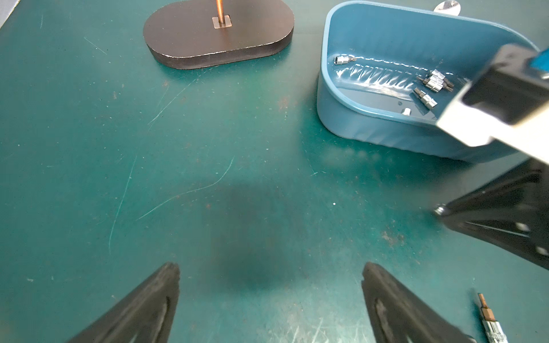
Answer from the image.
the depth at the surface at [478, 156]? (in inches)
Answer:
8.0 in
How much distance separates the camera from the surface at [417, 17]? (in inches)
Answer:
8.9 in
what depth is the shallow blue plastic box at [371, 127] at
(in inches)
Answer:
7.5 in
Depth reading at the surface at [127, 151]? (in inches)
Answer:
8.3 in
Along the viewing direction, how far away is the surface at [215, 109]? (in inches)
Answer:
9.4 in
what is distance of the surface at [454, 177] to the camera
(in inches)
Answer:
8.6 in
